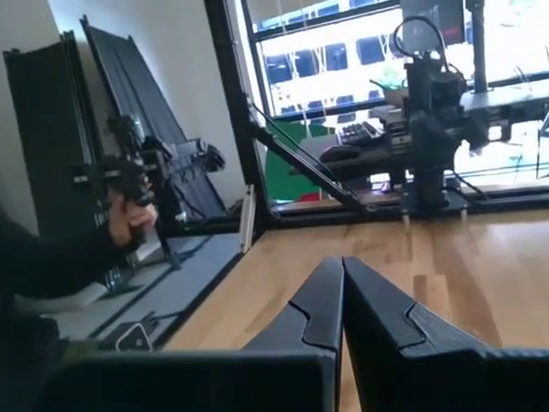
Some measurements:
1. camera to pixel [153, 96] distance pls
Around 309.4 cm.
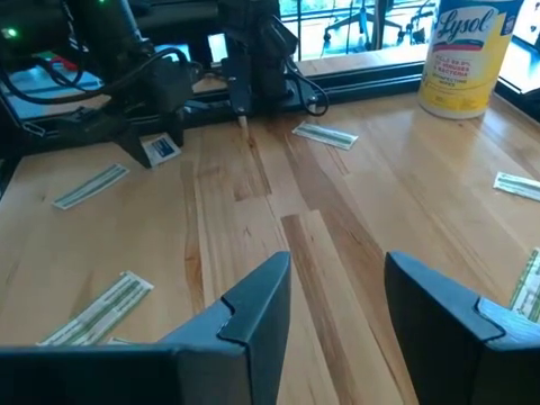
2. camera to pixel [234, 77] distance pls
Around 59.4 cm.
